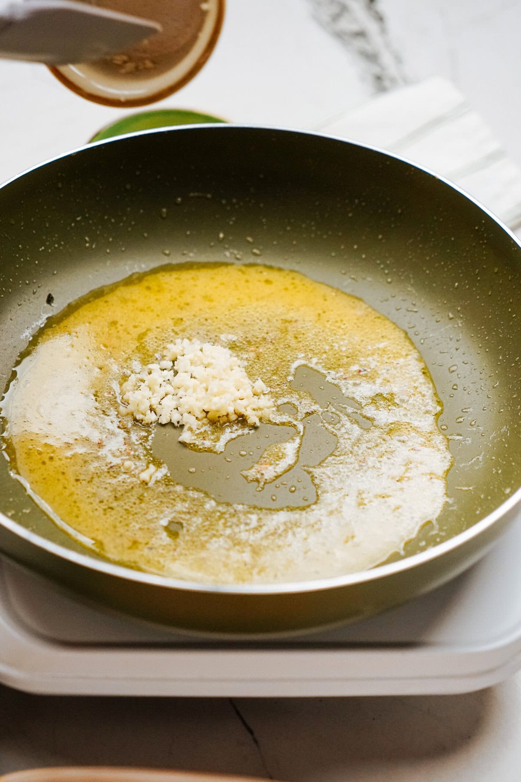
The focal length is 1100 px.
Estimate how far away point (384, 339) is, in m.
0.50
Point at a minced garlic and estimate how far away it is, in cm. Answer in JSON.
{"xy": [194, 389], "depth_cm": 46.8}
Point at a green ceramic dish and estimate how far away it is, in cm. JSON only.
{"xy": [155, 121], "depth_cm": 58.1}
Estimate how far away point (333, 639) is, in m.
0.38
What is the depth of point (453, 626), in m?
0.39
